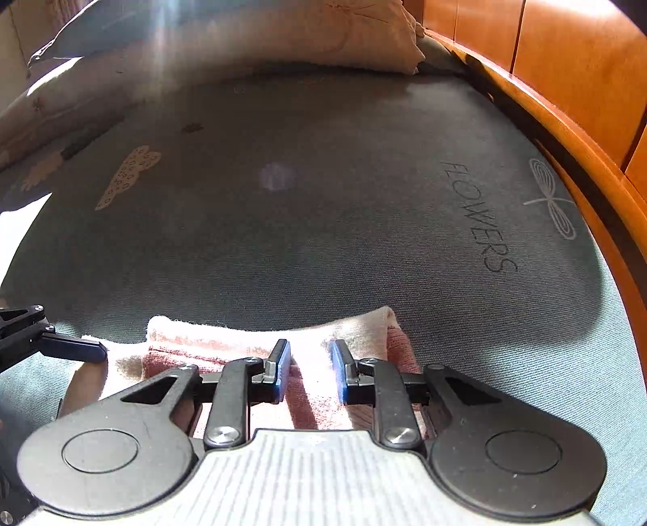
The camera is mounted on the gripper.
camera range to point [387, 404] (centimeters) = 7.1
point [341, 254] observed depth (centimeters) = 19.4
depth reading for point [430, 170] (centimeters) = 23.9
